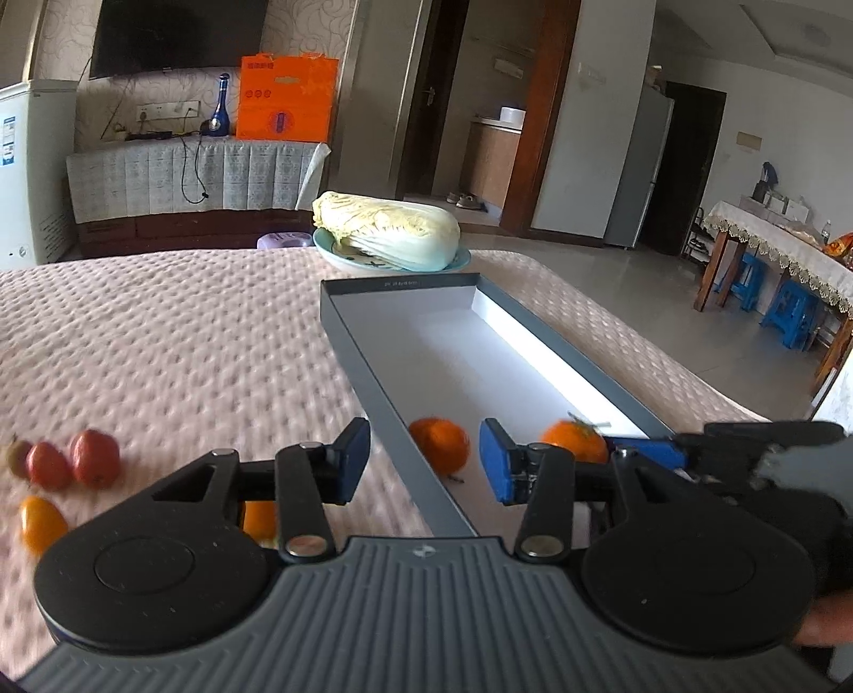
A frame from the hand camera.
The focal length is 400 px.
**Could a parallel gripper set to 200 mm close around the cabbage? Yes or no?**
yes

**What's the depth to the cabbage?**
about 471 mm

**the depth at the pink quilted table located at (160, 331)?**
about 304 mm

